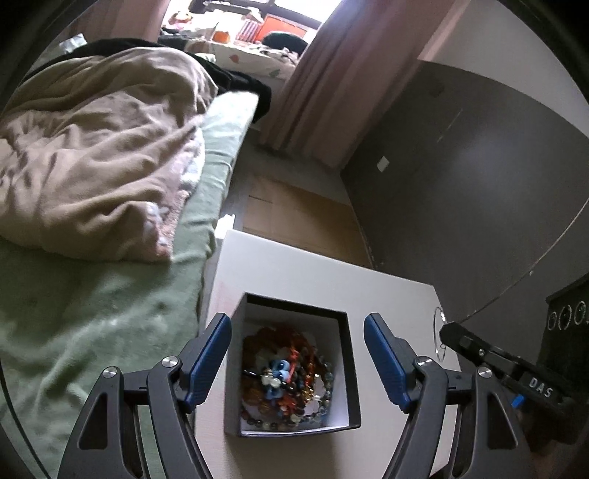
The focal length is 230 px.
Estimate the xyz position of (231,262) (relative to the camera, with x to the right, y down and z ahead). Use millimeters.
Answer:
(-76, 7, 261)

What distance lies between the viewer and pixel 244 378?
6.67 inches

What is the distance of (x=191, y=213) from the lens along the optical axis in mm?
289

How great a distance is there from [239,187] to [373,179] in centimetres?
80.2

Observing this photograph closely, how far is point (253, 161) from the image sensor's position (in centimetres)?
129.1

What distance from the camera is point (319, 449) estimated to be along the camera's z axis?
16.2cm

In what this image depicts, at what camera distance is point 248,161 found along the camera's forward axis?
1269 mm

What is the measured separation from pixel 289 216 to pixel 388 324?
0.869 metres

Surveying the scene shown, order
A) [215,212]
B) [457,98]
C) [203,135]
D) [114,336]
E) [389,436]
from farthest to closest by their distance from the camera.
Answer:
[457,98], [203,135], [215,212], [389,436], [114,336]

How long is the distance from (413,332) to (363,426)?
0.612ft

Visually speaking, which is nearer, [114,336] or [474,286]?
[114,336]

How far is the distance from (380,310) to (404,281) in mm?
113

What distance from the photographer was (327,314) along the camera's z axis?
0.680ft

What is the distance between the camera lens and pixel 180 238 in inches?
10.05

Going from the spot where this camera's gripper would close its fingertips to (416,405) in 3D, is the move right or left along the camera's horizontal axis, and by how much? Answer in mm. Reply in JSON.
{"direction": "right", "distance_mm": 42}

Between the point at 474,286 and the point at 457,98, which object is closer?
the point at 474,286

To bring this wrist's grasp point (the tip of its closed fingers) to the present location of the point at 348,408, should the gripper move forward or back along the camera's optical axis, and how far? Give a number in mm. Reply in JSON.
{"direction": "forward", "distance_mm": 28}

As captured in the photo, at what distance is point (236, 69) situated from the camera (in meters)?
1.046

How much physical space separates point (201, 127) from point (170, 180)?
0.285 meters

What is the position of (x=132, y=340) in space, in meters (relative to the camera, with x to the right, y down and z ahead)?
(-0.150, 0.077, 0.157)

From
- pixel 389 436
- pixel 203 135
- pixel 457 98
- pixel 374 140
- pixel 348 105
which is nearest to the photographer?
pixel 389 436

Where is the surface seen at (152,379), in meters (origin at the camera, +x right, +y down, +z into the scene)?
(-0.052, 0.045, 0.061)

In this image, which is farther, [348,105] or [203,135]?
[348,105]

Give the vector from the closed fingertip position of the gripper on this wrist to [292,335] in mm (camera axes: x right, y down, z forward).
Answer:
(-3, 43, 84)

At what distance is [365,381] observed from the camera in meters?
0.235

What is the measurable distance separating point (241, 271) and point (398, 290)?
0.270 meters

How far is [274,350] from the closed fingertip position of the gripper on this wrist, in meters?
0.089
